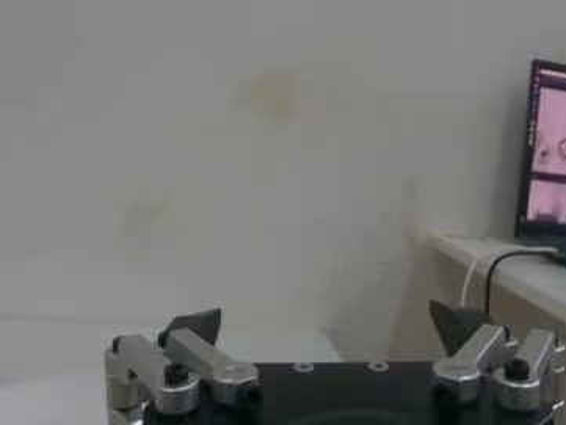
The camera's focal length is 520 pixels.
**Question:** Are the camera and pixel <248, 96> separated by more than 45 cm?
**Answer:** Yep.

**Question:** In this picture, how far from the camera is pixel <482, 240>? Measure in cm. Leave out the unit.
**Answer:** 71.6

**Question:** What distance separates pixel <397, 126> from the camera? Measure in cm. Leave out the unit.
**Answer:** 70.9

